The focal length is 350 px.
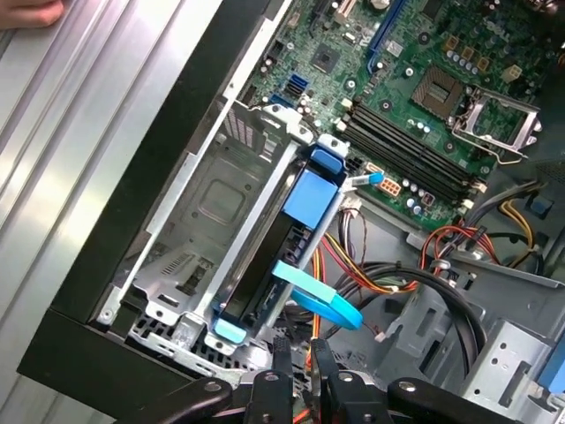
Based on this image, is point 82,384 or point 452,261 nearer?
point 82,384

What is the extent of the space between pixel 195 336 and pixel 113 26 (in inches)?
11.88

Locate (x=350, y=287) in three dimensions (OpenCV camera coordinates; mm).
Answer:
(57, 59, 293)

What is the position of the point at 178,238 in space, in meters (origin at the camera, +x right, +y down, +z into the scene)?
(-0.100, 0.021, 0.335)

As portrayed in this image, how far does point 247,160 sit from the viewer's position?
1.111 ft

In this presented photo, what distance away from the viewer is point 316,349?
0.14m

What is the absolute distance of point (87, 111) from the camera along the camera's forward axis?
327mm

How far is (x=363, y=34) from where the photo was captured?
33.0 cm

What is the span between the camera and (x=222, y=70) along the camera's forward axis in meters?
0.17

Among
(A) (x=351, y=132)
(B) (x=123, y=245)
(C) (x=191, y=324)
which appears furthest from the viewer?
(A) (x=351, y=132)

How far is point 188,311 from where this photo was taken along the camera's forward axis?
7.48 inches

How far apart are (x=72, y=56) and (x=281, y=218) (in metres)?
0.28

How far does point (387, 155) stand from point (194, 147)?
21.5 centimetres

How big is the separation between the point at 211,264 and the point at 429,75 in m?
0.28

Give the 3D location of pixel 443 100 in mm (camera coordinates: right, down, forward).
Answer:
(158, -114, 339)

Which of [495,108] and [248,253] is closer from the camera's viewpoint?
[248,253]

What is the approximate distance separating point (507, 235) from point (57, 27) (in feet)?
1.59

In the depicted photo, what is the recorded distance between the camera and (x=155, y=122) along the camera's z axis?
0.16 metres

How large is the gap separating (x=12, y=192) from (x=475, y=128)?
45.0 centimetres

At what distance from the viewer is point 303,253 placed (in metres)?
0.20

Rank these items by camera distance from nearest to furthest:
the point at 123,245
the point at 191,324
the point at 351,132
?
the point at 123,245
the point at 191,324
the point at 351,132

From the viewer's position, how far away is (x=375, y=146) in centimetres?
32.9

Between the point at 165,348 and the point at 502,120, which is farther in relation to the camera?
the point at 502,120
